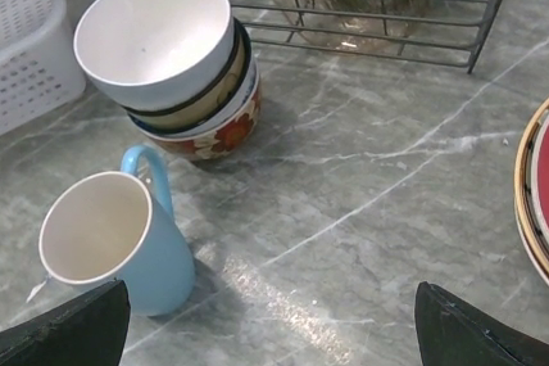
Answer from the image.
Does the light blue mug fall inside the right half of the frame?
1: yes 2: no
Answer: 2
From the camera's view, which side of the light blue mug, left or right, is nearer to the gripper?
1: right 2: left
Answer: 1
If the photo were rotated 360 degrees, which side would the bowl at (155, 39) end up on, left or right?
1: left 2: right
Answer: 1
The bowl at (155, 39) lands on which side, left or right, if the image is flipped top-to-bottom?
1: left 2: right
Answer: 1
